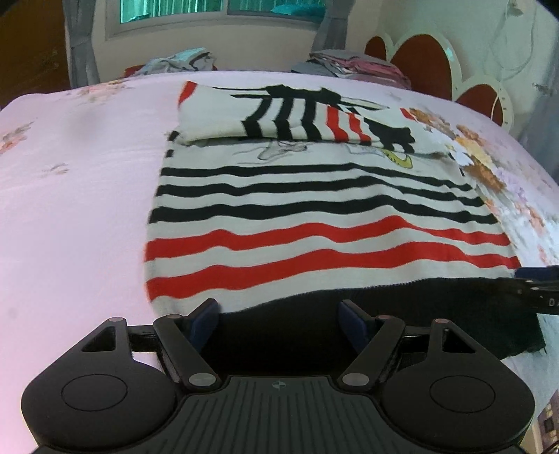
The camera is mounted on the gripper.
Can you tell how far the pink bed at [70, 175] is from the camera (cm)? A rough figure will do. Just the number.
23
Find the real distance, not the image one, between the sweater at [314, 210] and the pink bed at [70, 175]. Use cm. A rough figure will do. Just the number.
30
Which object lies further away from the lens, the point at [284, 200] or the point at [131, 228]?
point at [284, 200]
